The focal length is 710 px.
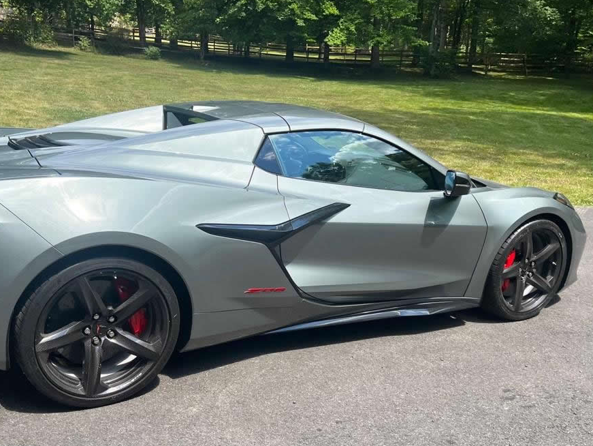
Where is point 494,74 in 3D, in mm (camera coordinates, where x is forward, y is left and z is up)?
(40578, -10866, 8120)

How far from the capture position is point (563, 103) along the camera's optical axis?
28208mm

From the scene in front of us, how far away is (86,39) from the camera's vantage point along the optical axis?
42293 mm

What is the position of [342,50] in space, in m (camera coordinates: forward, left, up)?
(49.58, -3.06, 11.71)

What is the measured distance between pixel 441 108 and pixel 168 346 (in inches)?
845

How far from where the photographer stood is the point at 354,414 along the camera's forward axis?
3463 millimetres

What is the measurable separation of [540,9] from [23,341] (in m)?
39.2

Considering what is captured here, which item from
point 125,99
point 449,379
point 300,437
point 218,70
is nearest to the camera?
point 300,437

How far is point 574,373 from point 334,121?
6.66 feet

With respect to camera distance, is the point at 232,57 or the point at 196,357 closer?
the point at 196,357

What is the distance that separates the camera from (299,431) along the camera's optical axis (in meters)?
3.25

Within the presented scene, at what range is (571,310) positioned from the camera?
17.4 ft

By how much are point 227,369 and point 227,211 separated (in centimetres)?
91

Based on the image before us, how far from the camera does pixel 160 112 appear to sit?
4684mm

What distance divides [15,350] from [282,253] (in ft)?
4.75

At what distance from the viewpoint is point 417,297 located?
449 cm

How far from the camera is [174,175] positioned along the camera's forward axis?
3.54 metres

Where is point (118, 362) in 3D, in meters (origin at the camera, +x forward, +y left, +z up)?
(3.39, 0.87, -0.68)

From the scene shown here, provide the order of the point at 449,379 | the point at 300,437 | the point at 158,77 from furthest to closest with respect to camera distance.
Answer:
the point at 158,77, the point at 449,379, the point at 300,437

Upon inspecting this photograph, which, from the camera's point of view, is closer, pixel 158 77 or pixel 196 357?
pixel 196 357

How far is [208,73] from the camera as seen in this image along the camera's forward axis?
108 feet

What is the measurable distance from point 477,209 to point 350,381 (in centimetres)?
152

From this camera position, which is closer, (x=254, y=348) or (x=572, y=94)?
(x=254, y=348)
